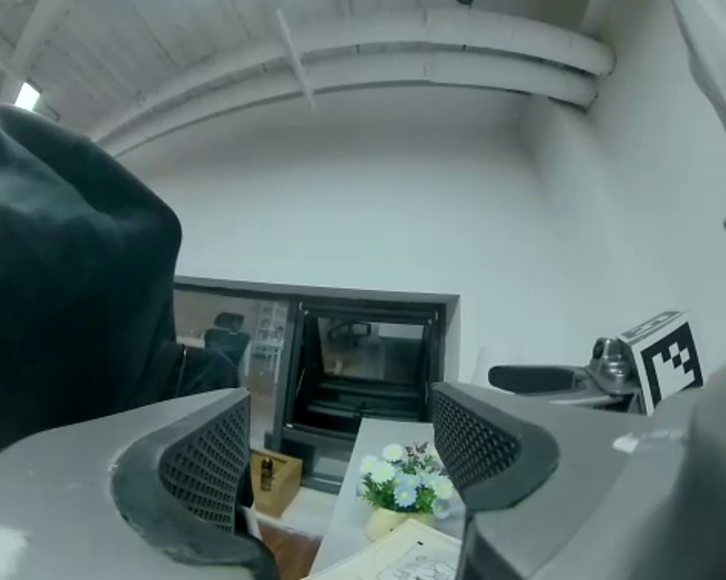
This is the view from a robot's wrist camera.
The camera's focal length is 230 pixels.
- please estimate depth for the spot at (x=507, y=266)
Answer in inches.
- approximately 43 in
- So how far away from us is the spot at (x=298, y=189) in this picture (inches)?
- approximately 52 in
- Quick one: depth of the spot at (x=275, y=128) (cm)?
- approximately 145 cm
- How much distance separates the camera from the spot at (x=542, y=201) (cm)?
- approximately 115 cm
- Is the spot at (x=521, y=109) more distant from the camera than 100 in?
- no
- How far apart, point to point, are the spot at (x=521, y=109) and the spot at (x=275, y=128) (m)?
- approximately 1.82 m
